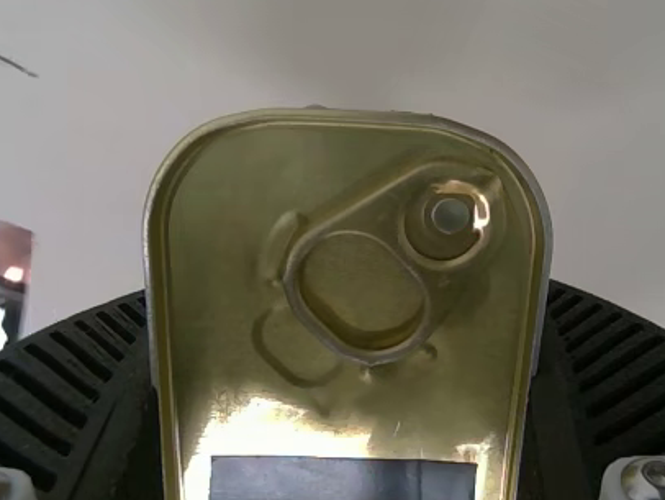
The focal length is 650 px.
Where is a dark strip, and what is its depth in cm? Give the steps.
Pixel: (341, 484)
Opposite edges: (210, 480), (474, 489)
Size in the image = √((474 - 210)² + (489 - 480)²) = 264 px
Physical size ≈ 3.8 cm
Distance from the camera = focal length × physical size / size in the image = 650 × 3.8 / 264 = 9.4 cm
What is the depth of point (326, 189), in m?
0.085
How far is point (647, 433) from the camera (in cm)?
7.7
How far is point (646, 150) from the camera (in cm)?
20.3
